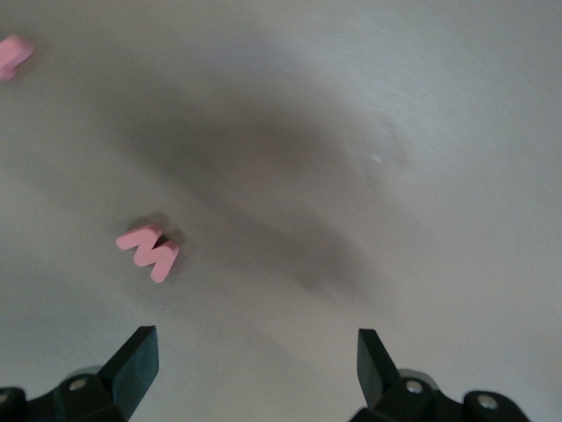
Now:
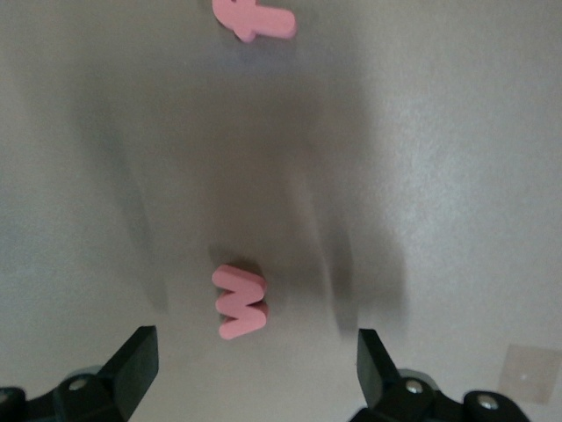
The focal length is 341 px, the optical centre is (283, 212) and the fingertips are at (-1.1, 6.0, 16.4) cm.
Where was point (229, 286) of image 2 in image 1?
[132, 244]
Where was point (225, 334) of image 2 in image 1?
[158, 279]
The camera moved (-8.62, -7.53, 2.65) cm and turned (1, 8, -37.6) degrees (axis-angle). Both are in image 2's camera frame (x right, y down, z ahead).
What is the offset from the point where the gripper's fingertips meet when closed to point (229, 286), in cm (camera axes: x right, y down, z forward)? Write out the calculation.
In image 1: (132, 244)
Lens distortion: small
With the camera's turn undone = (132, 244) rotated by (-1, -8, 37.6) degrees = (85, 130)
Disparity in y = 130 − 286 = -156 px
Pixels from centre = 130 − 212 = -82 px
Depth = (focal length × move down − pixels from centre × move ahead) / disparity = (341 × (-7.53) − (-82) × 2.65) / (-156) = (-2567.73 − (-217.3)) / (-156) = -2350.43 / (-156) = 15.1 cm
Right of the camera = (x − centre x) × depth / focal length = (229 − 283) × 15.1 / 341 = -2.4 cm
Down from the camera = (y − centre y) × depth / focal length = (286 − 212) × 15.1 / 341 = 3.3 cm
Offset = (right, down, depth) − fingertips = (-2.4, 3.3, 15.1) − (-1.1, 6.0, 16.4) = (-1.3, -2.7, -1.3) cm
Between the fingers? no
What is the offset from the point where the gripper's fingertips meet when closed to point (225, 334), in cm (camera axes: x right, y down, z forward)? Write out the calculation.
In image 1: (158, 279)
Lens distortion: small
With the camera's turn undone = (158, 279) rotated by (-1, -8, 37.6) degrees = (85, 177)
Disparity in y = 177 − 334 = -157 px
Pixels from centre = 177 − 212 = -35 px
Depth = (focal length × move down − pixels from centre × move ahead) / disparity = (341 × (-7.53) − (-35) × 2.65) / (-157) = (-2567.73 − (-92.75)) / (-157) = -2474.98 / (-157) = 15.8 cm
Right of the camera = (x − centre x) × depth / focal length = (225 − 283) × 15.8 / 341 = -2.7 cm
Down from the camera = (y − centre y) × depth / focal length = (334 − 212) × 15.8 / 341 = 5.7 cm
Offset = (right, down, depth) − fingertips = (-2.7, 5.7, 15.8) − (-1.1, 6.0, 16.4) = (-1.6, -0.3, -0.6) cm
Between the fingers? yes
